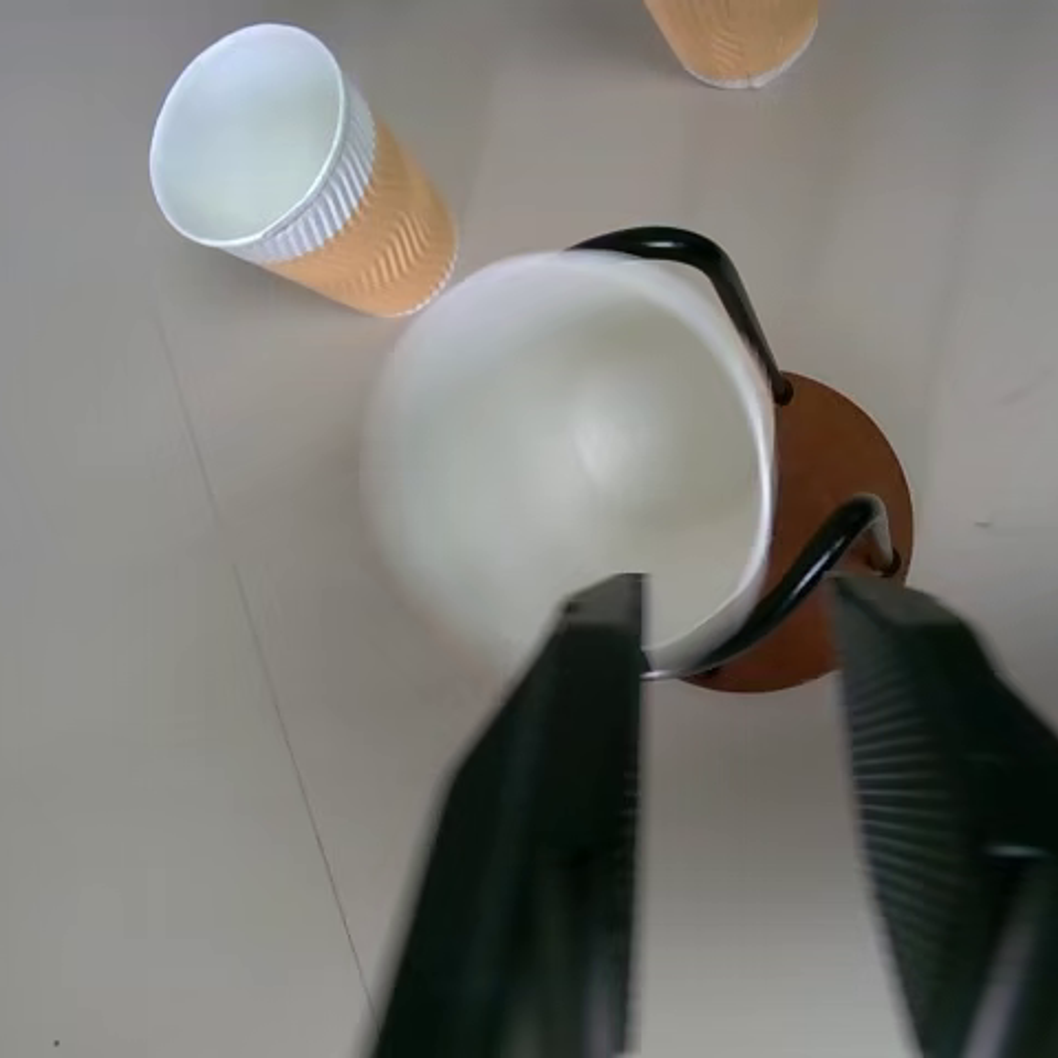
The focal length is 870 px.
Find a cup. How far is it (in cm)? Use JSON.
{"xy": [241, 188], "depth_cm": 27.1}
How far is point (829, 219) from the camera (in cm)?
28.4
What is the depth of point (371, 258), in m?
0.291
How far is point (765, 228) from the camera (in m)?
0.291
